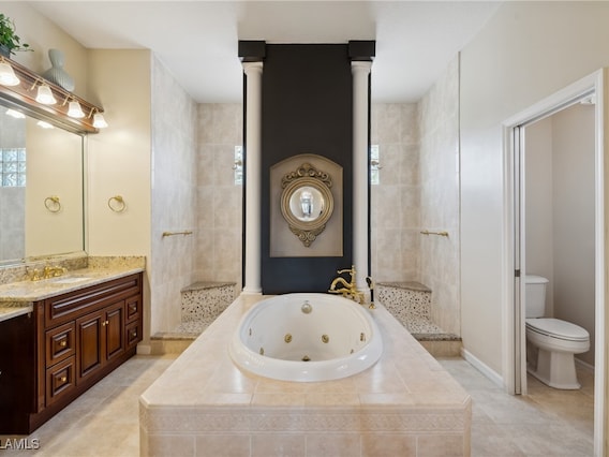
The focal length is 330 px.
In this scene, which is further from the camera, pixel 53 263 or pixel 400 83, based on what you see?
pixel 400 83

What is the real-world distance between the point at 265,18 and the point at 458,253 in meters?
2.60

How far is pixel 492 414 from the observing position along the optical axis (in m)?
2.09

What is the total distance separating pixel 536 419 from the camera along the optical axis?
2014 mm

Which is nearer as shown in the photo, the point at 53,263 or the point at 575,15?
the point at 575,15

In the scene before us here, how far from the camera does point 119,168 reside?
3.04 m

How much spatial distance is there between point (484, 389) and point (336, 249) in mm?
1537

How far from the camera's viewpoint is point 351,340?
2289mm

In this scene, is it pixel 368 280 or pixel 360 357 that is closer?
pixel 360 357

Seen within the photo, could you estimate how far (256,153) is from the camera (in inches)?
116

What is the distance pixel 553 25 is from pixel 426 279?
8.85 feet

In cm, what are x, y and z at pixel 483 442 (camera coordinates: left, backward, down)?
(-99, -182, 118)

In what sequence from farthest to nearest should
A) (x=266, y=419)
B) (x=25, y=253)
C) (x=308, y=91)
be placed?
1. (x=308, y=91)
2. (x=25, y=253)
3. (x=266, y=419)

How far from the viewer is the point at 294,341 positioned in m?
2.52

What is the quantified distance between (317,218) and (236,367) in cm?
164

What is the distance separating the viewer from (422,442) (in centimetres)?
122

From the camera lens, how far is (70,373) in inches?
86.4

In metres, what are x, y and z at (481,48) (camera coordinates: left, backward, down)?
(-1.43, -2.65, -1.45)

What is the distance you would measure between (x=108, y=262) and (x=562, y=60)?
3.65m

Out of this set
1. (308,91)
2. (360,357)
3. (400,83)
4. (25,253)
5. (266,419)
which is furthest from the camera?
(400,83)

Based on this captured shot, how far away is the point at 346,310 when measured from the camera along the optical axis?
2451mm

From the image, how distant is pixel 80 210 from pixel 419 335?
331 cm

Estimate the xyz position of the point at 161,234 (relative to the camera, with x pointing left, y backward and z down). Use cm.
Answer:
(138, -324, 6)
